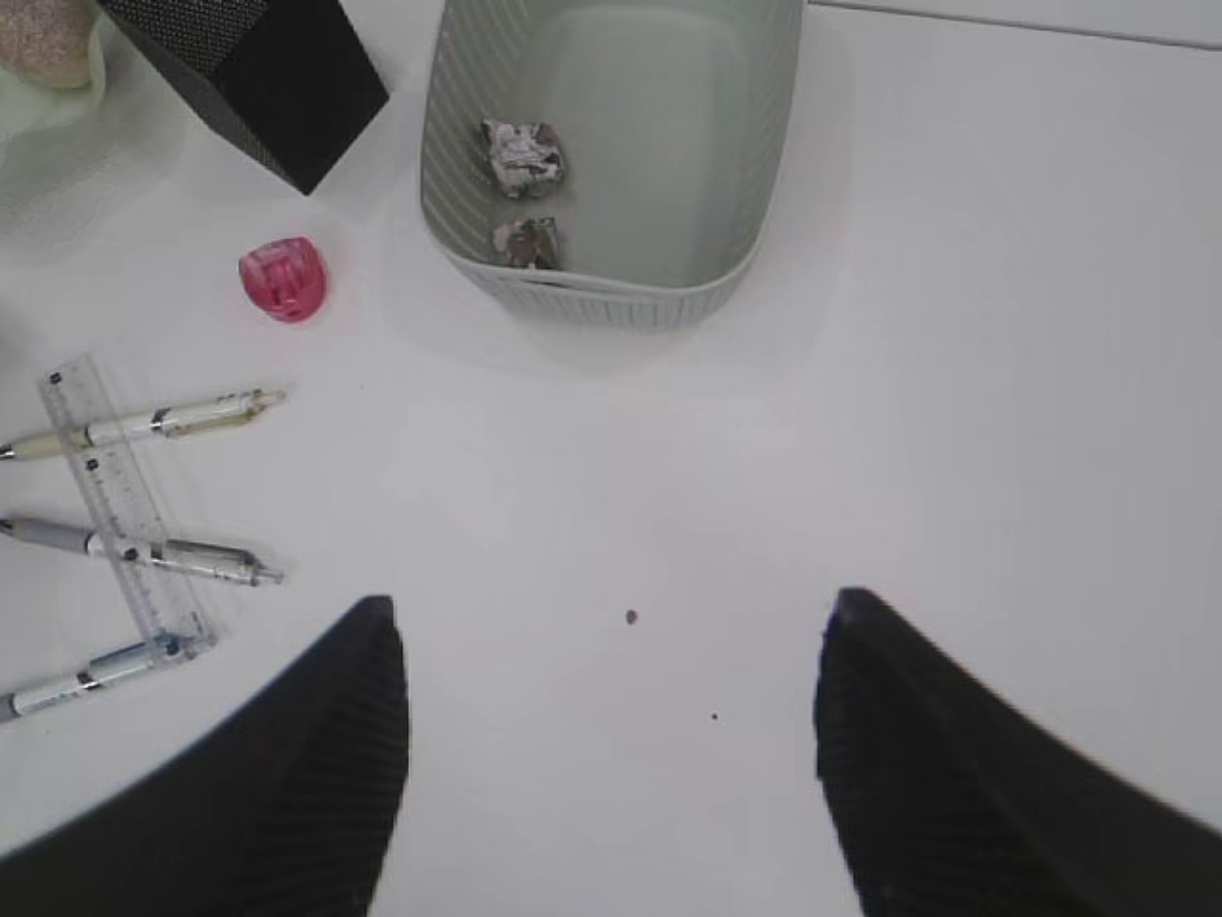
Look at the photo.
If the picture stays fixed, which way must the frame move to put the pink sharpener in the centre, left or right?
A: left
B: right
A
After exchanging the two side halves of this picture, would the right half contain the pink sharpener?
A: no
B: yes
B
